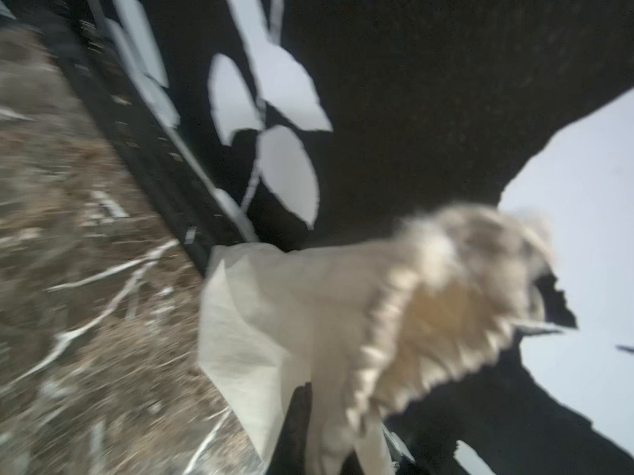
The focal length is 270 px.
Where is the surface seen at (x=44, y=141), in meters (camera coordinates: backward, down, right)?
(-0.286, -0.098, -0.297)

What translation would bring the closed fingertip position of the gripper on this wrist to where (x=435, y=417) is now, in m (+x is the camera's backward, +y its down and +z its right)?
(-0.155, 0.106, 0.113)

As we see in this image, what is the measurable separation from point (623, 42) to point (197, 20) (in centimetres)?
23.5

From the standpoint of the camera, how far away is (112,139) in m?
0.312

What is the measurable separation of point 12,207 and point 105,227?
3.21 inches

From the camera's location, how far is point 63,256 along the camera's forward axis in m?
0.262

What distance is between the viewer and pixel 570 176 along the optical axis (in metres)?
0.087

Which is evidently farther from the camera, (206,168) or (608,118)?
(206,168)

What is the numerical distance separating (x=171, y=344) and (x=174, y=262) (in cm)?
8.2

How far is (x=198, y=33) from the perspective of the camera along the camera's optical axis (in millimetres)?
208

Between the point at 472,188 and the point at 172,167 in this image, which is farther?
the point at 172,167

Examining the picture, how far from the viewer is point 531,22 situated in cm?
7.7

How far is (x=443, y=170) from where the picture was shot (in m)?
0.118

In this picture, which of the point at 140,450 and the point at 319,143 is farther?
the point at 140,450

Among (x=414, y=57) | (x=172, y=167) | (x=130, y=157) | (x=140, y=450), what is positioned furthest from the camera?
(x=172, y=167)

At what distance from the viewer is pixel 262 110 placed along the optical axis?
196 mm

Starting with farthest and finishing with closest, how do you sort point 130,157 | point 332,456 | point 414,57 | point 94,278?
point 130,157, point 94,278, point 414,57, point 332,456

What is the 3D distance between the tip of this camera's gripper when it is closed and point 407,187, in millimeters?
100

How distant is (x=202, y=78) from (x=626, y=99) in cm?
26.9

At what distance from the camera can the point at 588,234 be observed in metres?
0.092

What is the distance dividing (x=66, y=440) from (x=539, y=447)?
0.365 m

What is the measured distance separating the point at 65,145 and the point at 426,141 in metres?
0.375

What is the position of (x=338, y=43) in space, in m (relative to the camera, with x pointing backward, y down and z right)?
(-0.124, -0.083, 0.010)

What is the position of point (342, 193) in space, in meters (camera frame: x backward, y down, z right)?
(-0.178, -0.027, 0.017)

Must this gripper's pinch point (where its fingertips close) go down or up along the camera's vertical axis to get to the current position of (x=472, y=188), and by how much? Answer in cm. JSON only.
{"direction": "up", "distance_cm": 7.2}

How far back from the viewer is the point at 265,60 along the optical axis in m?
0.167

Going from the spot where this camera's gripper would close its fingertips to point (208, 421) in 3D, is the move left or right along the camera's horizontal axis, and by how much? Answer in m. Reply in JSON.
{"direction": "left", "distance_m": 0.109}
